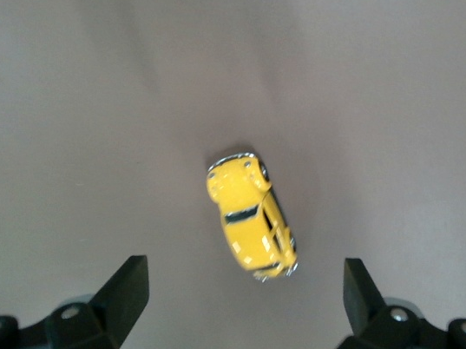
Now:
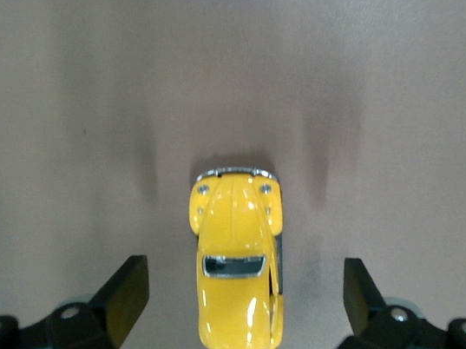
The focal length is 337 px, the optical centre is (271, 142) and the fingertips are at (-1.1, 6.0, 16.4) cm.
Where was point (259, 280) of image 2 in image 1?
[258, 219]
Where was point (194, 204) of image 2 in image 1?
[209, 186]
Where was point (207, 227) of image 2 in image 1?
[221, 197]
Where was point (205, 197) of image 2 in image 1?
[214, 180]
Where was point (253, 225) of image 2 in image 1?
[246, 187]
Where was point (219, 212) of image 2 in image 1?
[226, 185]
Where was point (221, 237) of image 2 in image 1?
[229, 200]
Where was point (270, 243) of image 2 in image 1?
[259, 196]
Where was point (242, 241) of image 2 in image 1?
[242, 199]
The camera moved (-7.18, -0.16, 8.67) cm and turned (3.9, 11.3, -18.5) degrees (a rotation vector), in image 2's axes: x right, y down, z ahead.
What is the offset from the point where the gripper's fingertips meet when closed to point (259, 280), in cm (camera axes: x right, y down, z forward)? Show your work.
In image 1: (258, 219)
Lens distortion: small
Without the rotation = (258, 219) rotated by (-3.9, -11.3, 18.5) degrees = (161, 227)
Parallax in x = 161 - 259 = -98 px
Pixels from centre = 161 - 271 = -110 px
Depth = (focal length * move right - pixels from centre * move ahead) / parallax = (337 * (-7.18) - (-110) * 8.67) / (-98) = (-2419.66 - (-953.7)) / (-98) = -1465.96 / (-98) = 15.0 cm
Right of the camera = (x - centre x) * depth / focal length = (259 - 271) * 15.0 / 337 = -0.5 cm
Down from the camera = (y - centre y) * depth / focal length = (280 - 142) * 15.0 / 337 = 6.1 cm
From the fingertips = (right, down, depth) - fingertips = (-0.5, 6.1, 15.0) - (-1.1, 6.0, 16.4) = (0.6, 0.1, -1.4) cm
Between the fingers? yes
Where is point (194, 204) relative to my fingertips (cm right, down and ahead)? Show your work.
In image 1: (209, 186)
Lens distortion: small
Without the rotation = (209, 186) rotated by (-3.9, -11.3, 18.5) degrees = (121, 178)
Parallax in x = 121 - 194 = -73 px
Pixels from centre = 121 - 271 = -150 px
Depth = (focal length * move right - pixels from centre * move ahead) / parallax = (337 * (-7.18) - (-150) * 8.67) / (-73) = (-2419.66 - (-1300.5)) / (-73) = -1119.16 / (-73) = 15.3 cm
Right of the camera = (x - centre x) * depth / focal length = (194 - 271) * 15.3 / 337 = -3.5 cm
Down from the camera = (y - centre y) * depth / focal length = (204 - 142) * 15.3 / 337 = 2.8 cm
From the fingertips = (right, down, depth) - fingertips = (-3.5, 2.8, 15.3) - (-1.1, 6.0, 16.4) = (-2.4, -3.2, -1.1) cm
Between the fingers? no
